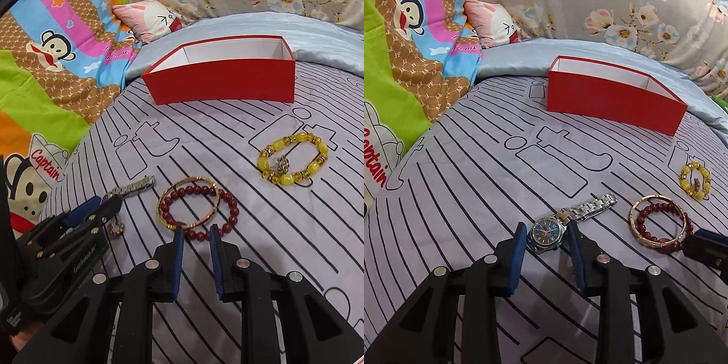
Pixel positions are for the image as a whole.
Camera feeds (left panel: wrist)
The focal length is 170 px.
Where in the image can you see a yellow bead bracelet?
(292, 156)

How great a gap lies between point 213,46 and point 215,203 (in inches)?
14.00

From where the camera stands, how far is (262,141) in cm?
16.8

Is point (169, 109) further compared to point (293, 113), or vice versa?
point (169, 109)

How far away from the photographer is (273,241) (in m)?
0.116

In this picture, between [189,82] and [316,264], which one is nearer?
[316,264]

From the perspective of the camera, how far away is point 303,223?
0.371 feet

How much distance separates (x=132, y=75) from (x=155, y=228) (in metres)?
0.469

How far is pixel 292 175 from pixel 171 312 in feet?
0.514

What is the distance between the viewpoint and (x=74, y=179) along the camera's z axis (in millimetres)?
261

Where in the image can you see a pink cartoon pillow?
(152,19)

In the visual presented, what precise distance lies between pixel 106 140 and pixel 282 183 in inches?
11.04

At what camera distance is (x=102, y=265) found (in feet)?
0.516

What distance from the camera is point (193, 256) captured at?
0.438 feet

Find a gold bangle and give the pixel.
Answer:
(189, 202)

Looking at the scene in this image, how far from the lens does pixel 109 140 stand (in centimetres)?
28.0

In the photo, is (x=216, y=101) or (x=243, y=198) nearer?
(x=243, y=198)

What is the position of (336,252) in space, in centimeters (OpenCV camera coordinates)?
(12.0, 5.5, 8.7)

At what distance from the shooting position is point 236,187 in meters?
0.153

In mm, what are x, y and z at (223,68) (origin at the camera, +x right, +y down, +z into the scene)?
(51, -148, 186)

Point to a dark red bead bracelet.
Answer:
(228, 207)
